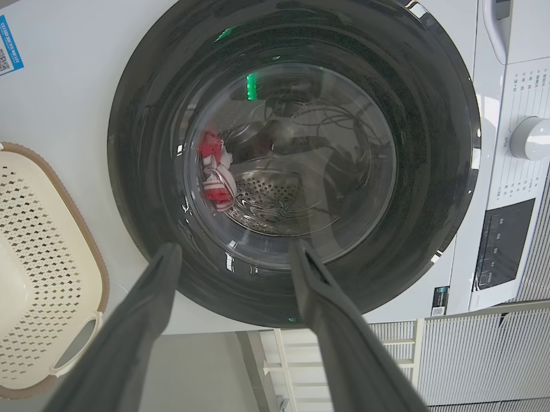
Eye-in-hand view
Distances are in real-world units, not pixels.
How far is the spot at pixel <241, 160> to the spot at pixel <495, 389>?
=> Roughly 1.979 m.
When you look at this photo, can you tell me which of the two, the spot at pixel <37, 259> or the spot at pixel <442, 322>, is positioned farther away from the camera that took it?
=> The spot at pixel <442, 322>.
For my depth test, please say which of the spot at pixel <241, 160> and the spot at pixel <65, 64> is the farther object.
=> The spot at pixel <241, 160>.
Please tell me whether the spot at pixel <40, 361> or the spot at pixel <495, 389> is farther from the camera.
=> The spot at pixel <495, 389>.
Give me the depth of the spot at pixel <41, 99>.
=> Roughly 0.331 m.
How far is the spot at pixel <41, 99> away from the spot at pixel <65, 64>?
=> Roughly 0.063 m.
